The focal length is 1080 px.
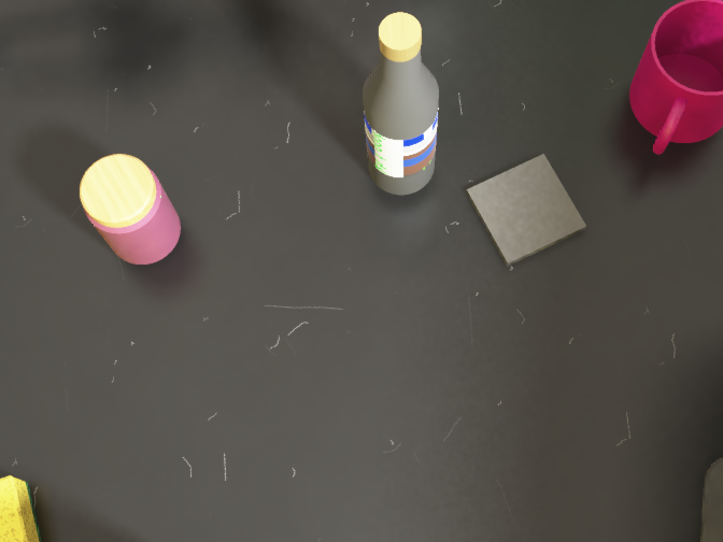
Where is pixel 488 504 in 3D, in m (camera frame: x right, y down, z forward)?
(0.104, 0.191, 0.879)

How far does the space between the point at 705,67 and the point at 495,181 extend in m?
0.23

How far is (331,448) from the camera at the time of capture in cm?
89.9

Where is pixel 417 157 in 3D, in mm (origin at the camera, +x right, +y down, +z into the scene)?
(47, -94, 897)

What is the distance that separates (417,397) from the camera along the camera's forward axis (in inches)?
35.80

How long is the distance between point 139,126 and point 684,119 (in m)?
0.49

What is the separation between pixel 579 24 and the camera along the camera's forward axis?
101.4cm

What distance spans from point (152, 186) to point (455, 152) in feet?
0.92

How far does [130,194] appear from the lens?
86.3 centimetres

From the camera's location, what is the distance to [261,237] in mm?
960

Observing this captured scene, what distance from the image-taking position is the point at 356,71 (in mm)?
1007

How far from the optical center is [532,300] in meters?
0.93

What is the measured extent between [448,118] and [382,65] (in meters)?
0.21

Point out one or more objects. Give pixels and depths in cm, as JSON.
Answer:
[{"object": "mug", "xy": [697, 61], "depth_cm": 99.2}, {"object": "jar", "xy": [129, 209], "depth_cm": 85.9}]

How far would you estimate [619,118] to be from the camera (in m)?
0.98
